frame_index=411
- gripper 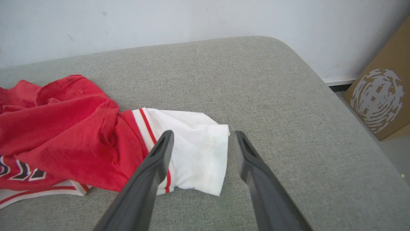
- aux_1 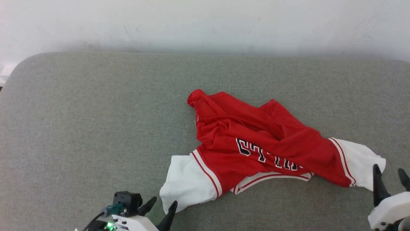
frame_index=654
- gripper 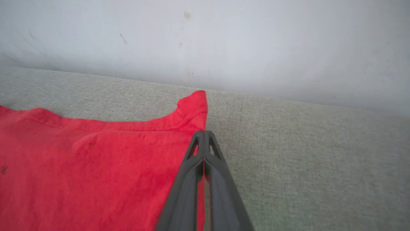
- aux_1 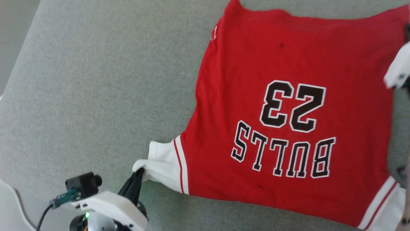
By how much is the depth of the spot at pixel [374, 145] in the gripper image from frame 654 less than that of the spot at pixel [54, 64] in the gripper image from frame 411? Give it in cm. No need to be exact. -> 15cm
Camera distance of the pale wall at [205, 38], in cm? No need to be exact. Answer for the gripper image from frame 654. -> About 24cm
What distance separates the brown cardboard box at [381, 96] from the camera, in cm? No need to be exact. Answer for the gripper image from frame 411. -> About 54cm
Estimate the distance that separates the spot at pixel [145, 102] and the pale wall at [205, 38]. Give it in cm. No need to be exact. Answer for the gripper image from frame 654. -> About 13cm
